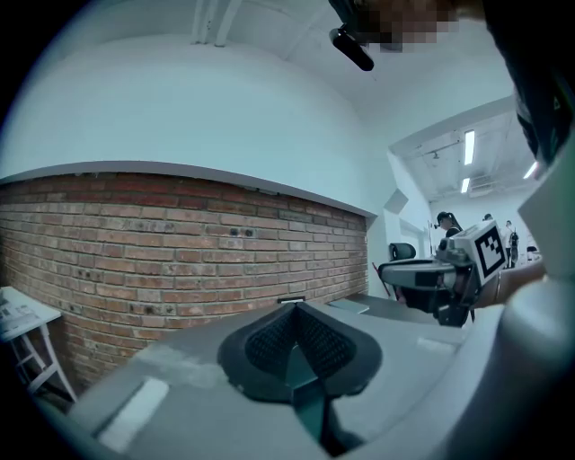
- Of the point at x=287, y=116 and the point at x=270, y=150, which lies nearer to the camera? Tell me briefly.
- The point at x=270, y=150.
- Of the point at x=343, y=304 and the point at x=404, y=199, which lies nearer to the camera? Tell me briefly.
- The point at x=343, y=304.
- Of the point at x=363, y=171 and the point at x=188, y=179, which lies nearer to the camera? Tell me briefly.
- The point at x=188, y=179.
